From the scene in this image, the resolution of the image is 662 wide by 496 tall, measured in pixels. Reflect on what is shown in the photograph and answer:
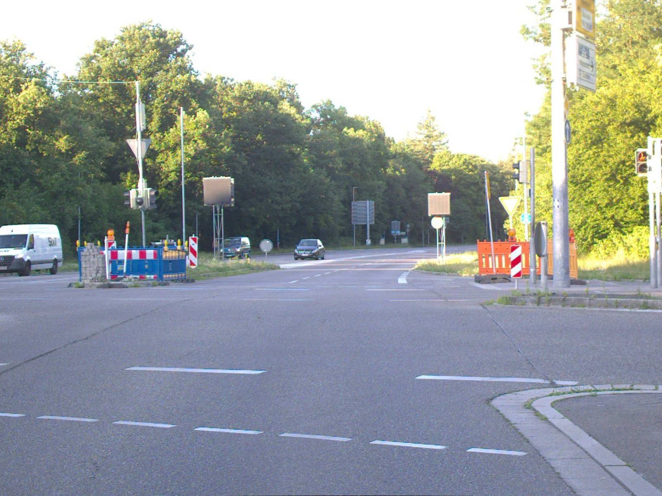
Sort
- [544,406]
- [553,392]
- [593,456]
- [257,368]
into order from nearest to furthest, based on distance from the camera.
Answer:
[593,456] → [544,406] → [553,392] → [257,368]

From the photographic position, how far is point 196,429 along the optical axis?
10.2 meters

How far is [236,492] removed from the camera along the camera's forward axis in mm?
7959

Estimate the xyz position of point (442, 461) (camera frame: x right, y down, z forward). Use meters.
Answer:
(0.70, 1.34, 8.93)

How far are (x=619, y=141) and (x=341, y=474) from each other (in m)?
54.5

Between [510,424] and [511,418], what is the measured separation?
1.13 feet

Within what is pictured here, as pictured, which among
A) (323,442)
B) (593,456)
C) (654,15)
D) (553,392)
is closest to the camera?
(593,456)

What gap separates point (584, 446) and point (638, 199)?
50839 millimetres

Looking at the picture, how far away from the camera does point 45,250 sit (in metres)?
70.9

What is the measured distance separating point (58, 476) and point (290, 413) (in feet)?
9.63

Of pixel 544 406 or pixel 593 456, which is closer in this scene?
pixel 593 456

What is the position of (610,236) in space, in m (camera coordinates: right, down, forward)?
(12.65, -0.54, 64.03)

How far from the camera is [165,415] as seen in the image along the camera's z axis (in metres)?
11.1

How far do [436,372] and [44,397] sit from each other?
3.82 metres

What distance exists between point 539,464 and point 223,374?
223 inches

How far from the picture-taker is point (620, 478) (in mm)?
8434

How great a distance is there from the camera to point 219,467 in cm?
865

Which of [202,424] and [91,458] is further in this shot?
[202,424]

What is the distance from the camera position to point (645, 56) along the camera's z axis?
77.7 metres

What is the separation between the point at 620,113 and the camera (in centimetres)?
6028

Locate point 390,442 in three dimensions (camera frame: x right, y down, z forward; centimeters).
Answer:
(41, 132, 969)

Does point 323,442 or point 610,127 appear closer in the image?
point 323,442

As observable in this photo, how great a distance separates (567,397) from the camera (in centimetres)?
1200
